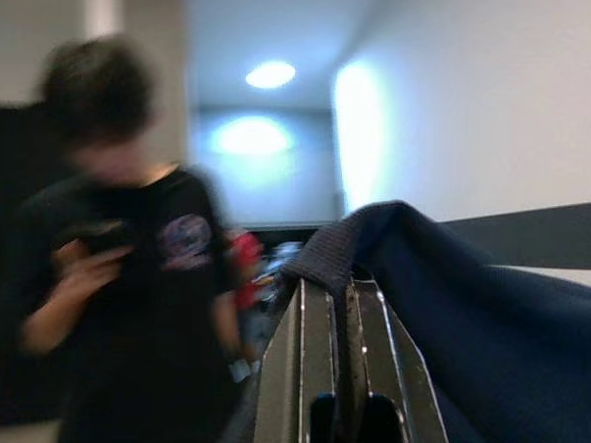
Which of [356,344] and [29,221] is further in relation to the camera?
[29,221]

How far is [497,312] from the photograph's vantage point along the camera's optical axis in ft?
0.306

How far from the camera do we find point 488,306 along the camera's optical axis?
0.310ft

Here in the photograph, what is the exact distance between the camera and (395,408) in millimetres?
61

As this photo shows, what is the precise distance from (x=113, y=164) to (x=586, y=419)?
2.796 ft

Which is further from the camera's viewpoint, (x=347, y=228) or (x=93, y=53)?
(x=93, y=53)

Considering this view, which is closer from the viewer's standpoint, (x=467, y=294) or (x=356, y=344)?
(x=356, y=344)

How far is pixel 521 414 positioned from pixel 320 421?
49mm

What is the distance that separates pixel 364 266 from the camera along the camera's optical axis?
0.110 metres

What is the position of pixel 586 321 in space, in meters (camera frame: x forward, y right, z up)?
(0.086, 0.064, -0.022)

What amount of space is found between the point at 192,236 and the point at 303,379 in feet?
2.900

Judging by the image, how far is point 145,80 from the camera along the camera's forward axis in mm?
771

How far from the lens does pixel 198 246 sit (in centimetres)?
92.5

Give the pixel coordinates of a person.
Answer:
(116, 284)

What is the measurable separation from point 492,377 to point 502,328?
0.037 feet

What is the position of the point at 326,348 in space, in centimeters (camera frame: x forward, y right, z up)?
(7.0, 0.5, -2.2)

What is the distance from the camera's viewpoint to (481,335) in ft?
0.303

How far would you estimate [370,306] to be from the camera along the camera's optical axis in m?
0.079
